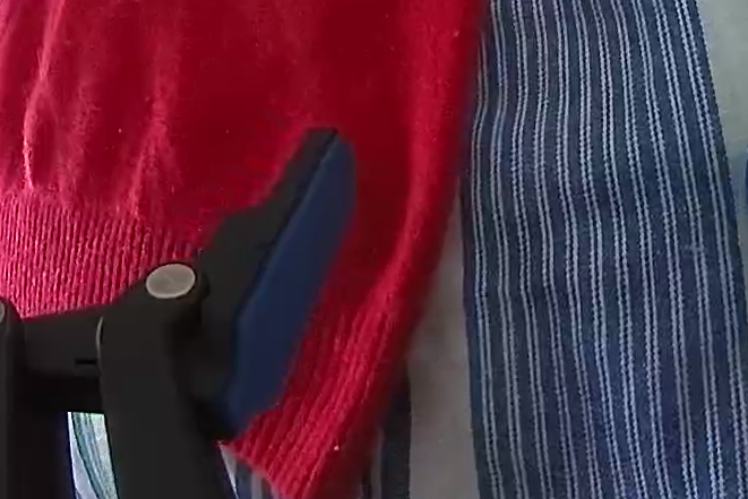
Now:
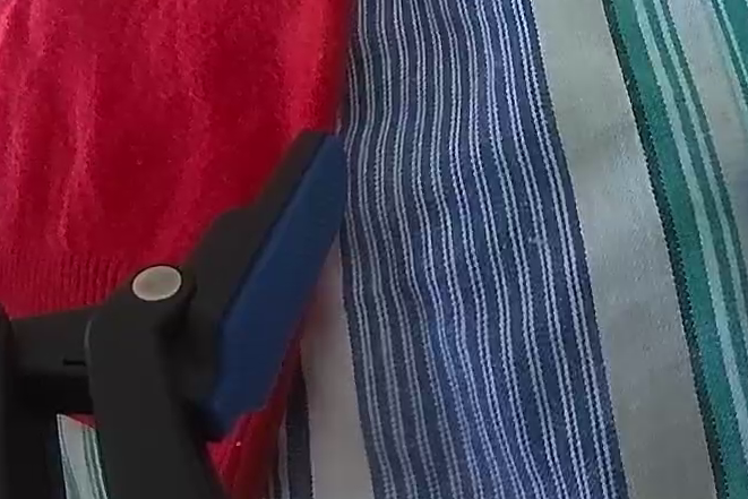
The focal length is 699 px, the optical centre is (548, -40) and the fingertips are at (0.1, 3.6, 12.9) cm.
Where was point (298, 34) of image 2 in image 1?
[425, 3]
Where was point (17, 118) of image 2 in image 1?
[86, 69]
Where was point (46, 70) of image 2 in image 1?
[121, 21]
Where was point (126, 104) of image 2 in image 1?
[214, 64]
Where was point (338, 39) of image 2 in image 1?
[474, 12]
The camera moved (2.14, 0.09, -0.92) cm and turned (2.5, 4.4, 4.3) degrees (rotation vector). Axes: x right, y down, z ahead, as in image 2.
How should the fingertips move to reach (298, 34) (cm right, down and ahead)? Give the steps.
In image 1: (425, 3)
Lens distortion: too large to triangulate
Depth: about 15.3 cm
Right of the camera: about -5.8 cm
Down from the camera: about 1.7 cm
Offset = (right, down, depth) - fingertips = (-5.8, 1.7, 15.3) - (0.1, 3.6, 12.9) = (-5.9, -1.9, 2.4) cm
Between the fingers? no
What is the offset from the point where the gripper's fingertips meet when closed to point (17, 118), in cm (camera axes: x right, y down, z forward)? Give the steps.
In image 1: (86, 69)
Lens distortion: too large to triangulate
Depth: about 17.9 cm
Right of the camera: about -17.7 cm
Down from the camera: about 5.3 cm
Offset = (right, down, depth) - fingertips = (-17.7, 5.3, 17.9) - (0.1, 3.6, 12.9) = (-17.8, 1.7, 5.0) cm
Between the fingers? no
